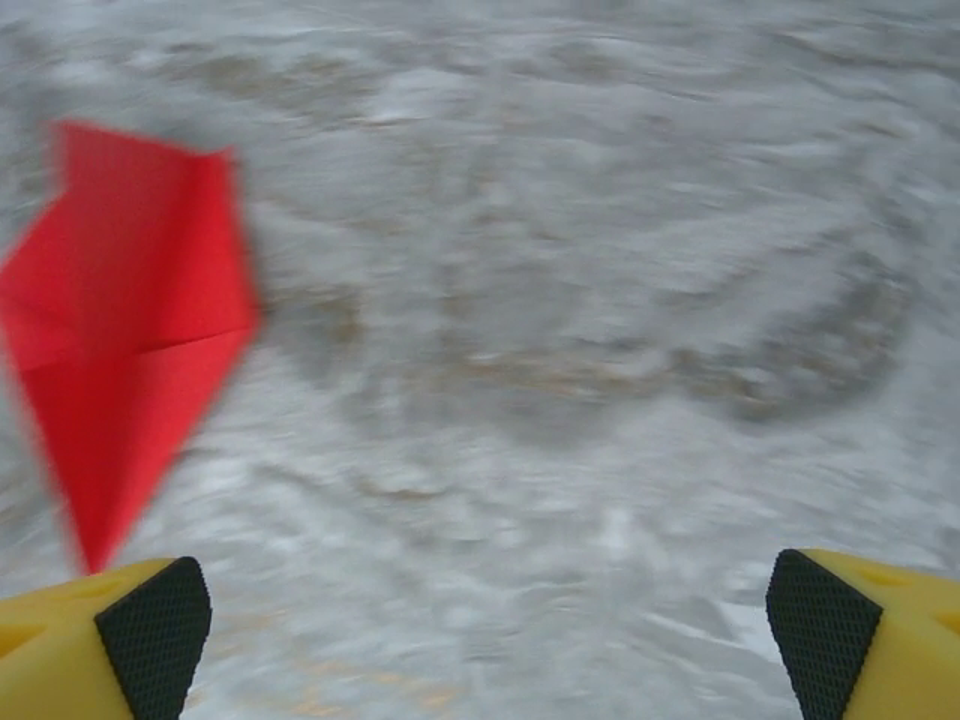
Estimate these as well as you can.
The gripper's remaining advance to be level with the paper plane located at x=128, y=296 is 17.2 centimeters.
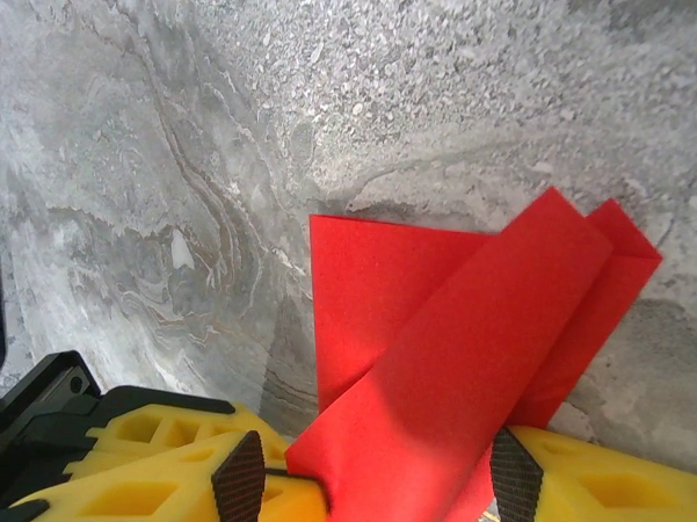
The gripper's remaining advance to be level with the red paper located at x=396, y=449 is 0.5 centimeters.
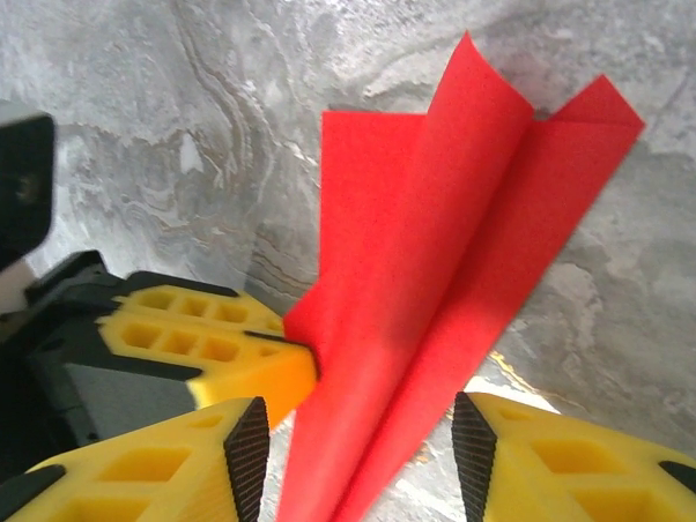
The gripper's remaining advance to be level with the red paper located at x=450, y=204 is 2.0 centimeters.
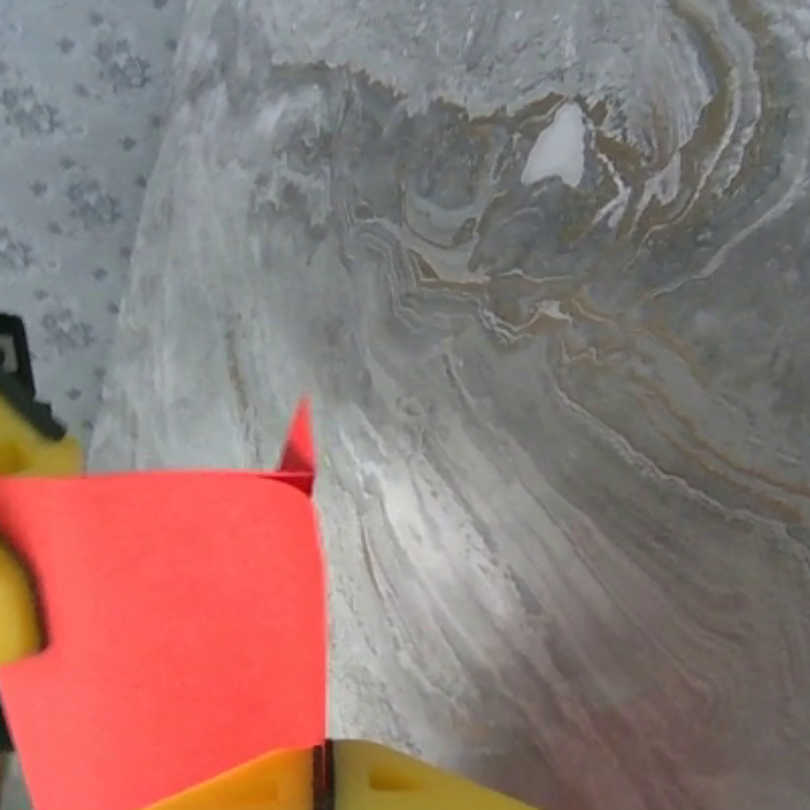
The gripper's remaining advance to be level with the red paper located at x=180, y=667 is 1.6 centimeters.
